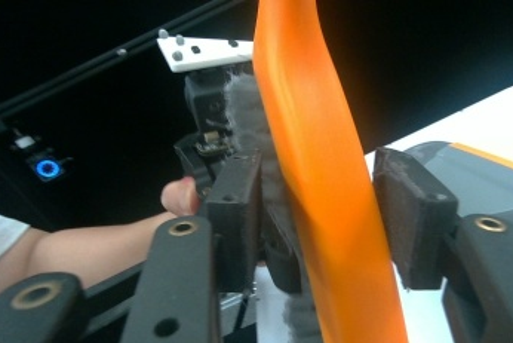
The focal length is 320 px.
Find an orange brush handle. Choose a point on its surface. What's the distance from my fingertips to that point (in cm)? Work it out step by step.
Where the fingertips would meet: pixel (319, 202), depth ≈ 11.2 cm
Orange brush handle: pixel (312, 122), depth ≈ 8.6 cm
Forward = object depth - fingertip depth = 8.6 - 11.2 = -2.6 cm
Right of the fingertips ≈ -0.4 cm
Down from the fingertips ≈ -2.3 cm
Distance = sqrt(forward^2 + right^2 + down^2) = sqrt((-2.6)^2 + (-0.4)^2 + (-2.3)^2) = 3.5 cm
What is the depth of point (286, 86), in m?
0.09
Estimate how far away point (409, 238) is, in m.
0.08
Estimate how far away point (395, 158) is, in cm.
9.5
